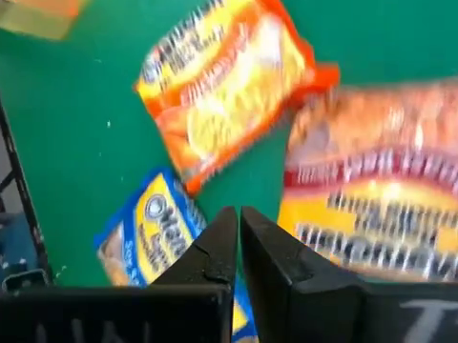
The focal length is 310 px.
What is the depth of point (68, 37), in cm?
36.6
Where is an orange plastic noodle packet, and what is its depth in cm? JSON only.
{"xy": [229, 68], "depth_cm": 21.7}
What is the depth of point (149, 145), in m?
0.288
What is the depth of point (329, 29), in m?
0.210
